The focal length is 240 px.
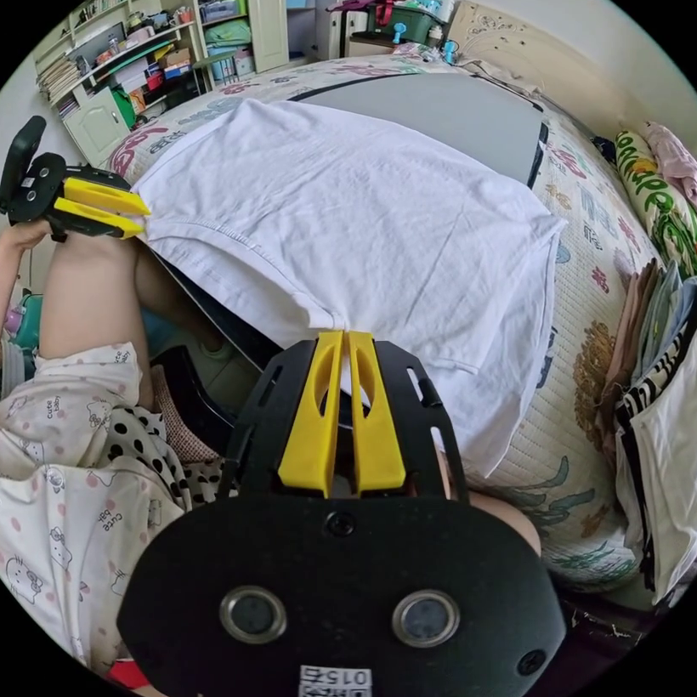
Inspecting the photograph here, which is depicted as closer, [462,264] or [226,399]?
[462,264]

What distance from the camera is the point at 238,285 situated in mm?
252

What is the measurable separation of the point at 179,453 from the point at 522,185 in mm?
886

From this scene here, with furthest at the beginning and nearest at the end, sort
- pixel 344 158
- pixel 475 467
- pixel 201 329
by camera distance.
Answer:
pixel 201 329 > pixel 344 158 > pixel 475 467

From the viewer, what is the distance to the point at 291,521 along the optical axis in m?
0.046

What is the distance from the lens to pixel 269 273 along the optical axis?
0.822ft

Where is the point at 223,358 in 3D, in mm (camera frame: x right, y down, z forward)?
(-527, 42, 920)

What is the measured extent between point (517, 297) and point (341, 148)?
0.383 metres

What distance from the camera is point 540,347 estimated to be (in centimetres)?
27.1

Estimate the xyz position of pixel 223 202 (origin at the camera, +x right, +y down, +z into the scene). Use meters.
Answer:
(-0.187, -0.218, 0.289)

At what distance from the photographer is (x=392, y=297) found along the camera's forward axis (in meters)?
0.263

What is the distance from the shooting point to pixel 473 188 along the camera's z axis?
322 mm

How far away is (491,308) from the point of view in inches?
10.62

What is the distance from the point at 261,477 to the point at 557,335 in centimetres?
41.0

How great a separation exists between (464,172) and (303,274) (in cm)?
35.5

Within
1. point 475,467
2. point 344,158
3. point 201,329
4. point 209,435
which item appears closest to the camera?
point 475,467

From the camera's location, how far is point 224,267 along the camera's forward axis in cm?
25.7

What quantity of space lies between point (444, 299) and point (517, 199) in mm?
299

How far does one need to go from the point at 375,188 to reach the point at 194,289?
29.2cm

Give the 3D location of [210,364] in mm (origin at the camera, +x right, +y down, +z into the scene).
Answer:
(-589, 68, 914)

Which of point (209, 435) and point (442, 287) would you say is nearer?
point (442, 287)

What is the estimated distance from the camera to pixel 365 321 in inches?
9.98

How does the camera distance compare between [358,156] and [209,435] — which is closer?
[358,156]
